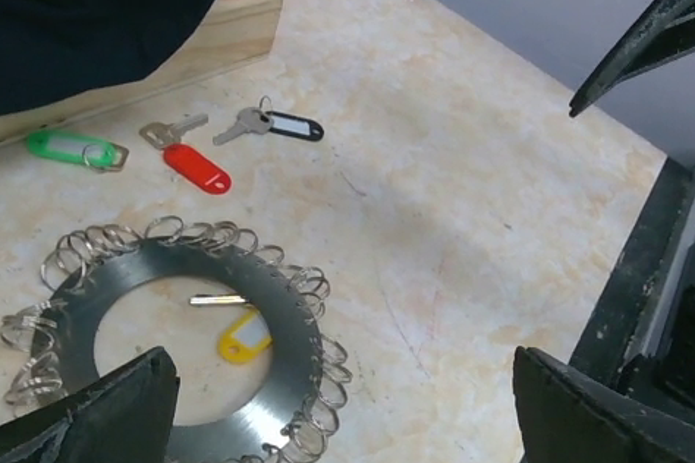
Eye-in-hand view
Bucketing x into two bins where bin 0 is the left half, which does the green-tagged key near (94, 153) fall in, column 0 or column 1? column 0
If the frame were rotated by one half-turn, where would the green-tagged key near (94, 153) sit relative to the yellow tag near (248, 336), right or left? right
To nudge the red-tagged key near (182, 157) with the gripper, which way should the gripper head, right or left, from the camera's view? left
